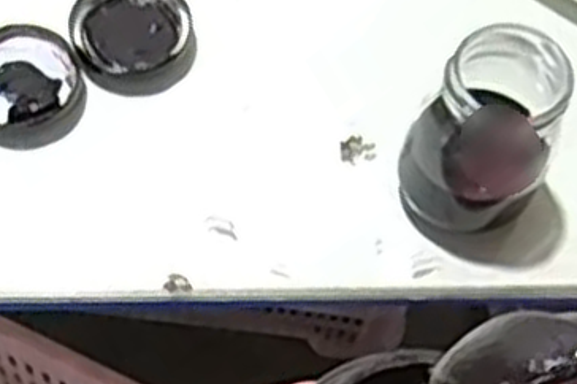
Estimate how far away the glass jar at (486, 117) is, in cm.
50.7
